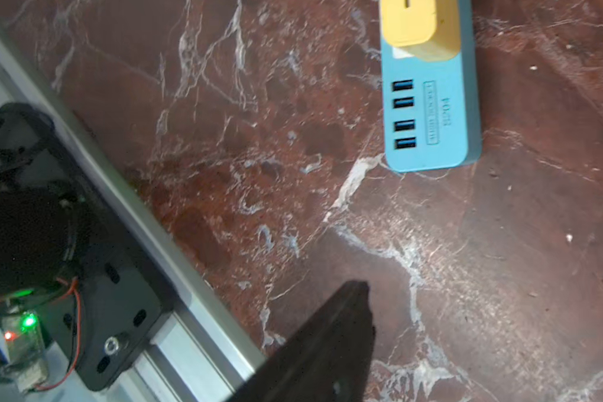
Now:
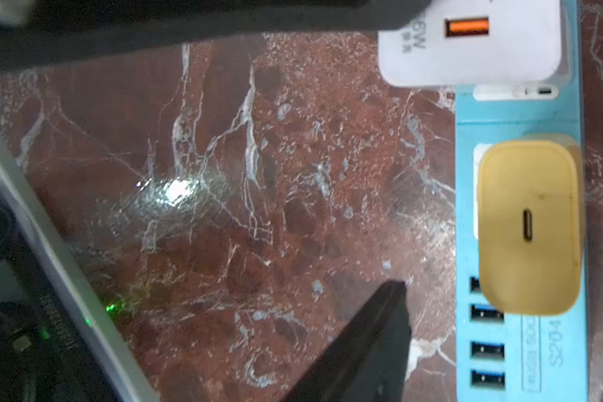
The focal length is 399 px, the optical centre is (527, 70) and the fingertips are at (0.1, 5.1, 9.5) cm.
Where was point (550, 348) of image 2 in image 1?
[443, 115]
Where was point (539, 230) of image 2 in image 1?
[413, 1]
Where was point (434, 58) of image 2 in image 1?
out of view
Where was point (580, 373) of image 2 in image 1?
[462, 127]
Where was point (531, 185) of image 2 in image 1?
out of view
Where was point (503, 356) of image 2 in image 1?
[414, 126]
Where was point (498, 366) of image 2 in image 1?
[411, 133]
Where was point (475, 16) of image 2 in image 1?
out of view
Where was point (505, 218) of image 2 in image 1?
out of view
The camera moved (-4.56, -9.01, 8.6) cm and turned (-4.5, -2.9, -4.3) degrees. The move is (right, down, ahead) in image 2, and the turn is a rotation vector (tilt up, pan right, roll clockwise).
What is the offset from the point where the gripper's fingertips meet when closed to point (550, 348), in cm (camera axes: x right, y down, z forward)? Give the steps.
Same point in image 1: (443, 115)
Lens distortion: small
With the camera's turn undone = (443, 115) rotated by (4.5, 2.9, 4.3) degrees = (462, 78)
Disparity in y = 78 - 348 = -270 px
Pixels from centre = 78 - 70 = 8 px
Depth = (focal length × move down - pixels from centre × move ahead) / disparity = (399 × (-9.01) - 8 × 8.6) / (-270) = (-3594.99 - 68.8) / (-270) = -3663.79 / (-270) = 13.6 cm
Right of the camera ≈ 0.8 cm
Down from the camera ≈ 8.8 cm
From the fingertips = (right, down, depth) - fingertips = (0.8, 8.8, 13.6) - (0.1, 5.1, 9.5) = (0.7, 3.7, 4.1) cm
Between the fingers? no
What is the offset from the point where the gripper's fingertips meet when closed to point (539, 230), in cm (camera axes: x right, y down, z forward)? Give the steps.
Same point in image 1: (413, 1)
Lens distortion: small
With the camera's turn undone = (413, 1) rotated by (4.5, 2.9, 4.3) degrees = (439, -38)
Disparity in y = -38 - 230 = -268 px
Pixels from centre = -38 - 70 = -108 px
Depth = (focal length × move down - pixels from centre × move ahead) / disparity = (399 × (-9.01) - (-108) × 8.6) / (-268) = (-3594.99 - (-928.8)) / (-268) = -2666.19 / (-268) = 9.9 cm
Right of the camera ≈ 0.3 cm
Down from the camera ≈ 3.7 cm
From the fingertips = (right, down, depth) - fingertips = (0.3, 3.7, 9.9) - (0.1, 5.1, 9.5) = (0.2, -1.4, 0.4) cm
Between the fingers? maybe
